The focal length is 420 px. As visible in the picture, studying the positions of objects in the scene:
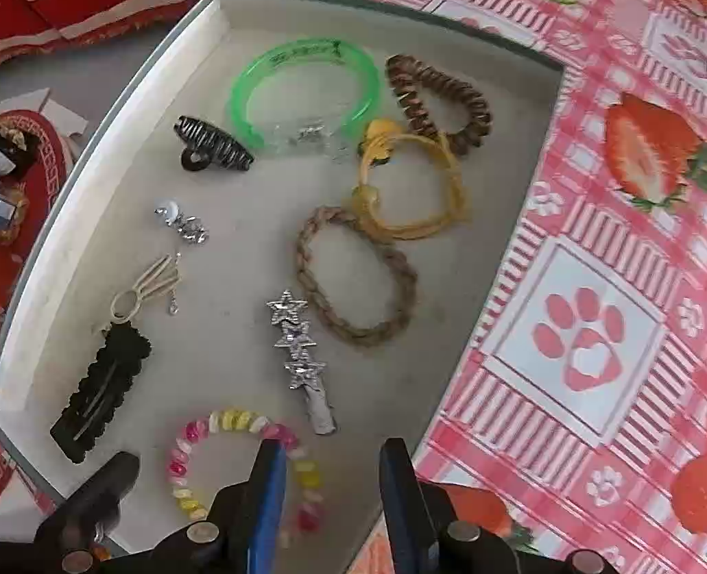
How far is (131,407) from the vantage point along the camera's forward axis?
17.9cm

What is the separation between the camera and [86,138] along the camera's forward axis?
938 millimetres

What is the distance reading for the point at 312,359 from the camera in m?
0.173

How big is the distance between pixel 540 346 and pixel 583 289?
0.034m

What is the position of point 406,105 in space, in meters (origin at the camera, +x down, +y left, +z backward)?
(-0.084, -0.025, -0.181)

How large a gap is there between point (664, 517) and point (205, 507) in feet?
0.729

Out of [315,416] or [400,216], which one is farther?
[400,216]

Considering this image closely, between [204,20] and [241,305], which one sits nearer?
[241,305]

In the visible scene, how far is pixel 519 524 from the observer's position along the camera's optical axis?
0.151 meters

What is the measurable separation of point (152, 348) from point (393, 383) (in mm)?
115

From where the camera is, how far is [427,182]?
186 mm

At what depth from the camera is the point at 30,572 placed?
6.9cm

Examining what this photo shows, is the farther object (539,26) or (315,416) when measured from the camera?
(539,26)

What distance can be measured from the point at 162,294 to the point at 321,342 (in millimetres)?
83

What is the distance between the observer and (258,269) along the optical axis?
0.186 meters

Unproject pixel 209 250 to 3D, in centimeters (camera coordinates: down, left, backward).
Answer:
(-1.9, 6.8, -19.2)

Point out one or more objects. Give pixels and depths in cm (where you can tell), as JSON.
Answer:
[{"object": "green bangle", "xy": [307, 49]}, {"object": "pastel beaded bracelet", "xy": [231, 419]}, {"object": "braided bracelet", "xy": [356, 283]}, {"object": "black scalloped hair clip", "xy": [100, 385], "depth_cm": 17.9}, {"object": "white tray", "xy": [483, 189], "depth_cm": 18.1}, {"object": "silver star clip", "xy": [301, 353], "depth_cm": 17.1}]

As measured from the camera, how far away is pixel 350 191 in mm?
189
